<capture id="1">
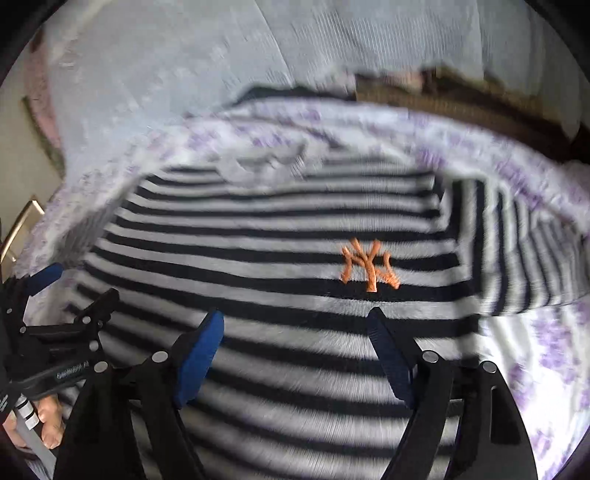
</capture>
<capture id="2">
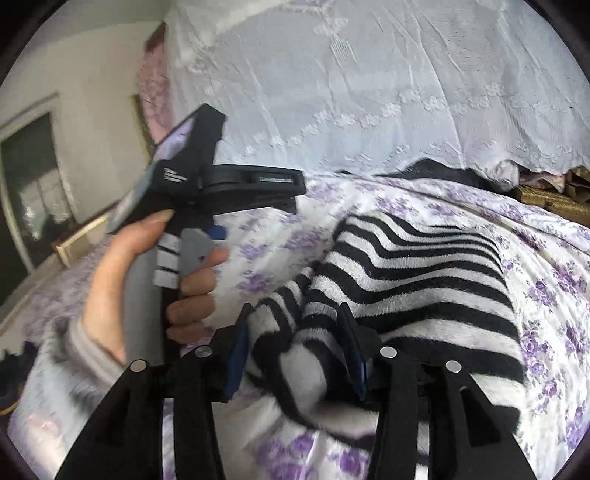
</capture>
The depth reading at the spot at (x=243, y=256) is thirty-two centimetres.
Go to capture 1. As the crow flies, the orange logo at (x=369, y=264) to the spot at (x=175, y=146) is forty-two centimetres.
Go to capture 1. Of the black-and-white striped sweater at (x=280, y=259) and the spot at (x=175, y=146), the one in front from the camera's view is the black-and-white striped sweater at (x=280, y=259).
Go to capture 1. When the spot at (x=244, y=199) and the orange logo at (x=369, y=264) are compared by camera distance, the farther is the spot at (x=244, y=199).
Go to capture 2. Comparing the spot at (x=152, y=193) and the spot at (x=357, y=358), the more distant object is the spot at (x=152, y=193).
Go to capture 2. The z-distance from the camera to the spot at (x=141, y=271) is eleven centimetres.
